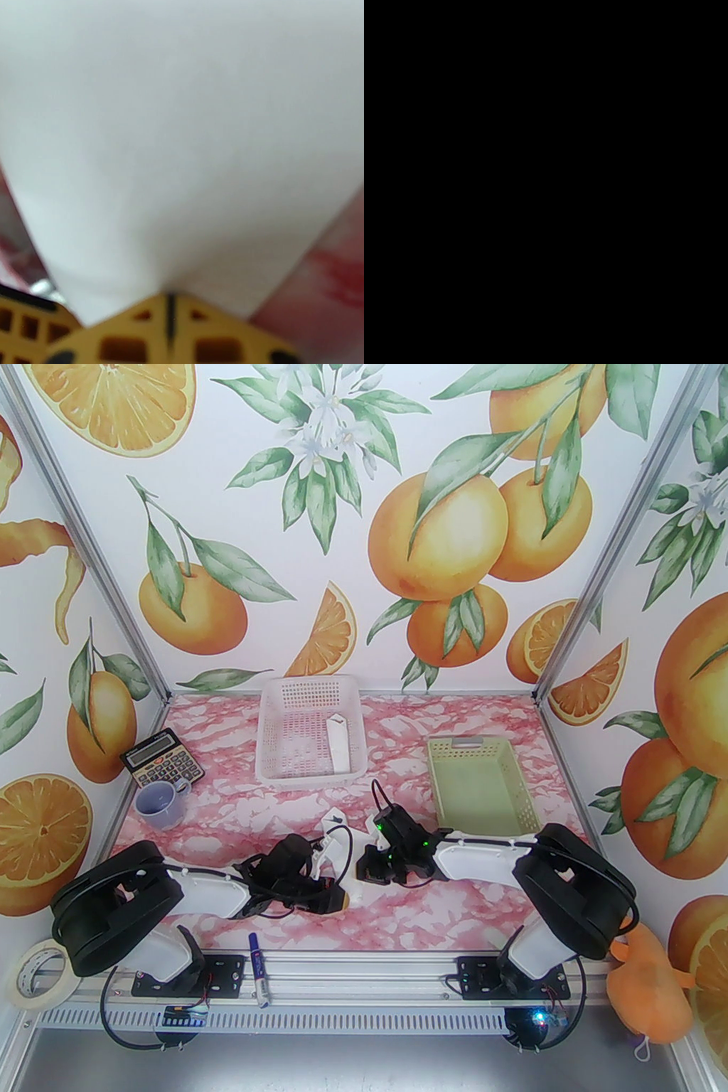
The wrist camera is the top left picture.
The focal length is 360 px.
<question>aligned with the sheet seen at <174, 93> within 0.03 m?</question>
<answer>no</answer>
